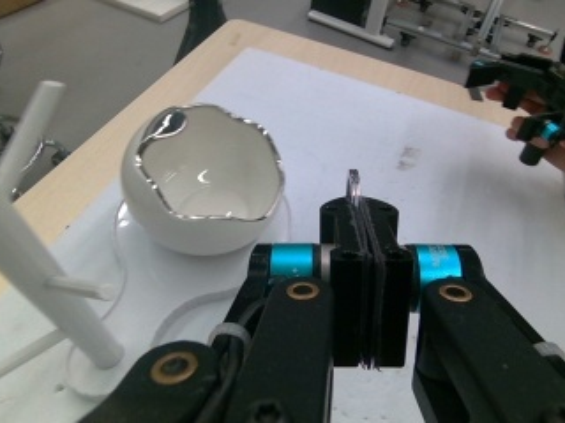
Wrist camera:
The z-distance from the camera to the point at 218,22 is 128.7 cm.
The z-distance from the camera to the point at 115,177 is 44.9 cm.
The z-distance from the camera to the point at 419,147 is 49.8 cm.
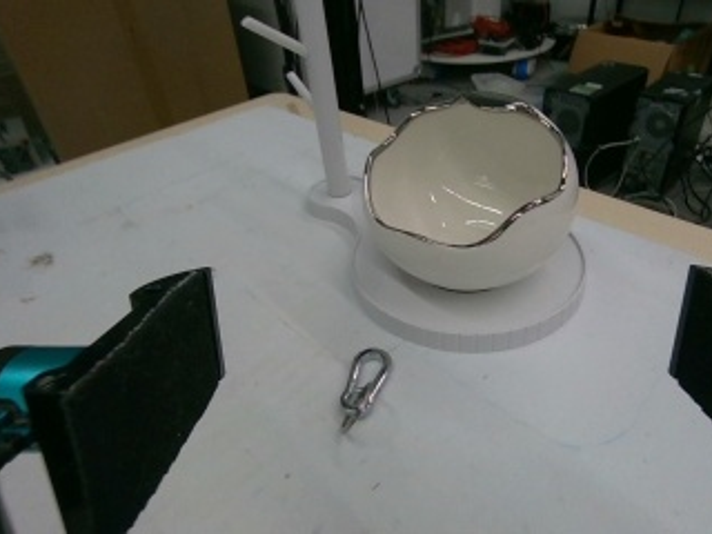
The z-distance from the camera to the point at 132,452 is 6.7 cm.
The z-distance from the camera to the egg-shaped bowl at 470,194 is 34.6 cm.
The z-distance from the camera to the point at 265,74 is 266.7 cm.
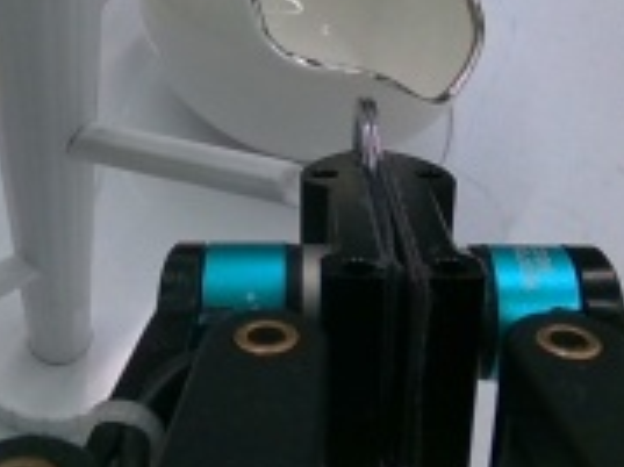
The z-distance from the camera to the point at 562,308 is 8.5 cm.
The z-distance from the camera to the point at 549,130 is 37.7 cm.
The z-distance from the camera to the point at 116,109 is 29.9 cm.
